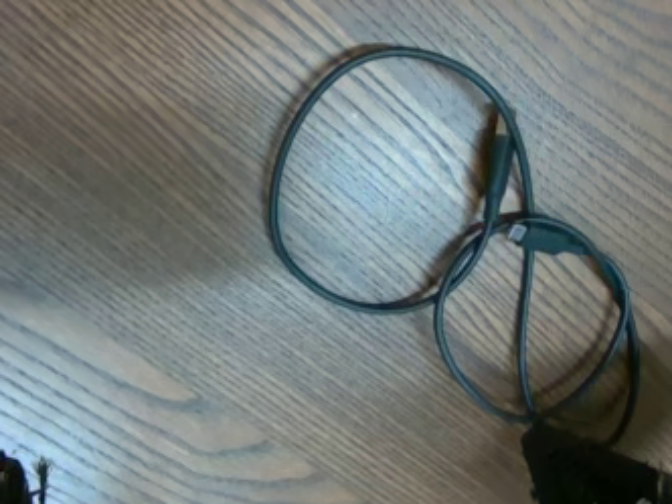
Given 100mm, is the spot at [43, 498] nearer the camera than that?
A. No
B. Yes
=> A
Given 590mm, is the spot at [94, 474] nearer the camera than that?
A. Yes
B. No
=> A
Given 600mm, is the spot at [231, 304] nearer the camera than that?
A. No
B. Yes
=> B
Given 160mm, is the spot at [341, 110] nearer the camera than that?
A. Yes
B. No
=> B
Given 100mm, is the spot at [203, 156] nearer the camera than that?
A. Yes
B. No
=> B
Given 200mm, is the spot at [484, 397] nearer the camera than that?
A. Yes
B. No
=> B
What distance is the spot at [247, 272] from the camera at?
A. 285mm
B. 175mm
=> A
